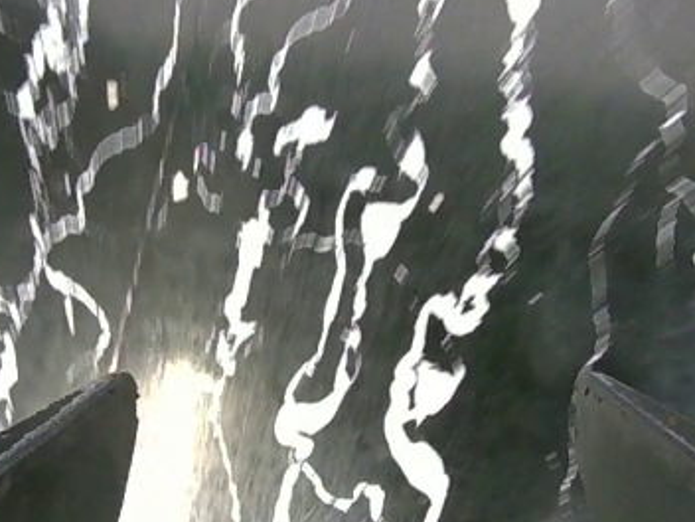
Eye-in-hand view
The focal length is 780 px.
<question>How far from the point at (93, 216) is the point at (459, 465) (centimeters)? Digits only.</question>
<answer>16.9</answer>
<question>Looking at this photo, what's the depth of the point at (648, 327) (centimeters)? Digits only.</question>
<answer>27.0</answer>
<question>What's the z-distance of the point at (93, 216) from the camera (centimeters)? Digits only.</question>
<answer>30.6</answer>
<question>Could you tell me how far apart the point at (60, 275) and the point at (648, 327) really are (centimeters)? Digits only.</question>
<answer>22.2</answer>
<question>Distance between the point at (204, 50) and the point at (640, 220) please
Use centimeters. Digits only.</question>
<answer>18.0</answer>
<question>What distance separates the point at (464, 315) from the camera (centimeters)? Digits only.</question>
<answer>27.9</answer>
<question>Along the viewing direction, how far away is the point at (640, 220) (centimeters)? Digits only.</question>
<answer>27.7</answer>
